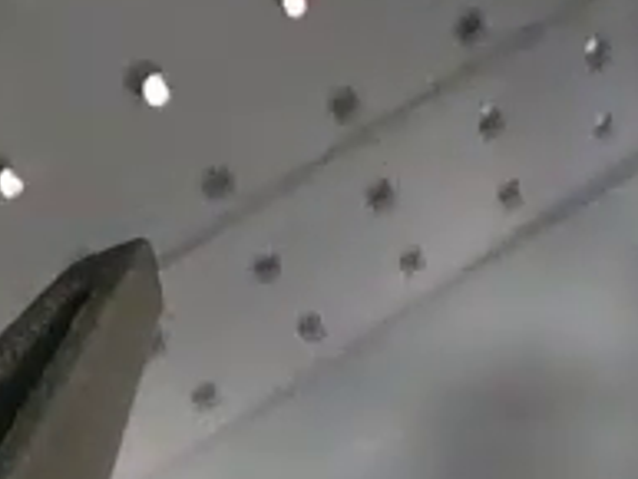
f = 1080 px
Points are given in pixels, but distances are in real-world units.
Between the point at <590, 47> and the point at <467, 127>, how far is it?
3 cm
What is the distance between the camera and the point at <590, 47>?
20 cm
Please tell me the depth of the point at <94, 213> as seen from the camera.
17 cm
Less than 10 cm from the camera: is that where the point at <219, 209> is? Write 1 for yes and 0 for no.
0
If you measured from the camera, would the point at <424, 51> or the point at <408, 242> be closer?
the point at <424, 51>
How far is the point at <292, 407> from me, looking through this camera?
22 cm
